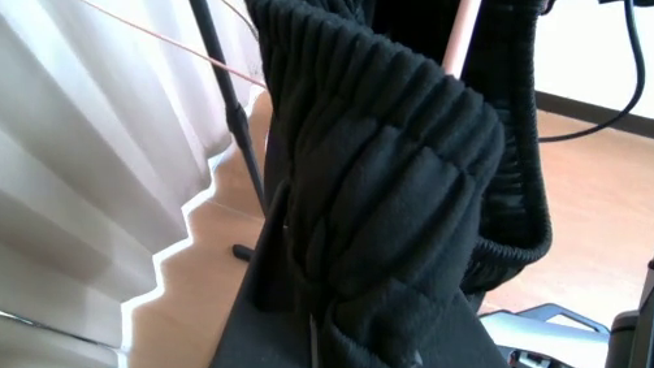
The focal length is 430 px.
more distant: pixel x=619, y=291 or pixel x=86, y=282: pixel x=619, y=291
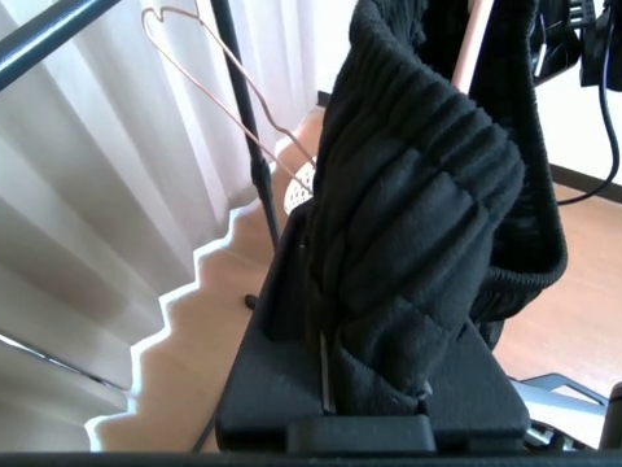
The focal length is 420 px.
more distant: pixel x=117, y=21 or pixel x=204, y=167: pixel x=204, y=167
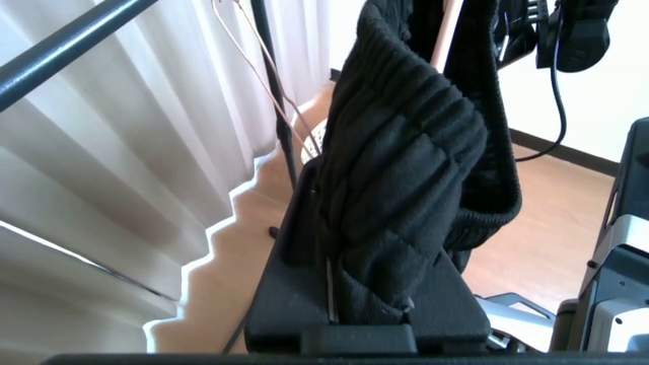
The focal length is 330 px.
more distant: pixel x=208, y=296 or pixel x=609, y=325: pixel x=208, y=296
